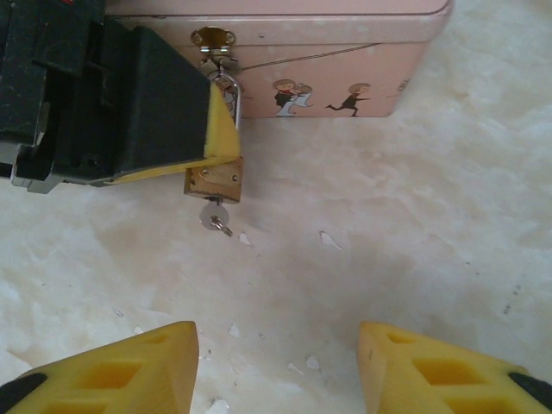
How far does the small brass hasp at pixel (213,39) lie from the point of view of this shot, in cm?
That's 17.1 centimeters.
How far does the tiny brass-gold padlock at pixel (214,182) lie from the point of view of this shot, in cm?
That's 17.3 centimeters.
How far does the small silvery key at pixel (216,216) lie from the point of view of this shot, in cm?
That's 17.9 centimeters.
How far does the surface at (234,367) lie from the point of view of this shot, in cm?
That's 18.8 centimeters.
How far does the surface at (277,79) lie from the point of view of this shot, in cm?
That's 20.4 centimeters.
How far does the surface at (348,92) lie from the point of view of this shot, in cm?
That's 21.8 centimeters.
